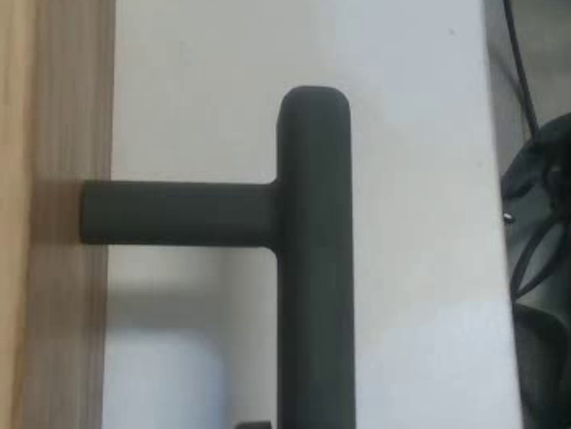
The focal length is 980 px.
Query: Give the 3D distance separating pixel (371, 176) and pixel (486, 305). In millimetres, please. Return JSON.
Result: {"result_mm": 49}
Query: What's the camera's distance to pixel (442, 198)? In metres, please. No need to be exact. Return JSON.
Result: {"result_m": 0.28}
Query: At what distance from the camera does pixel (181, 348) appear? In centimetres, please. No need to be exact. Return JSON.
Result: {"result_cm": 26}
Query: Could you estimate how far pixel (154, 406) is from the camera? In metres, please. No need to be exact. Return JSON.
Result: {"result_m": 0.26}
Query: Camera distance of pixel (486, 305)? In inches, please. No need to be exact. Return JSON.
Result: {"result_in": 11}
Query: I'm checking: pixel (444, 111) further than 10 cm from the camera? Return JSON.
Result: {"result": true}
